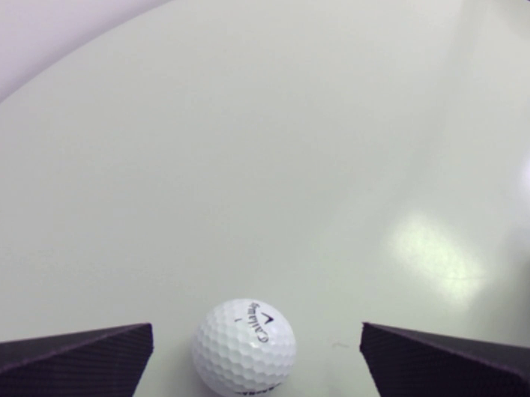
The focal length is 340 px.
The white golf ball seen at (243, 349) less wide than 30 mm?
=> No
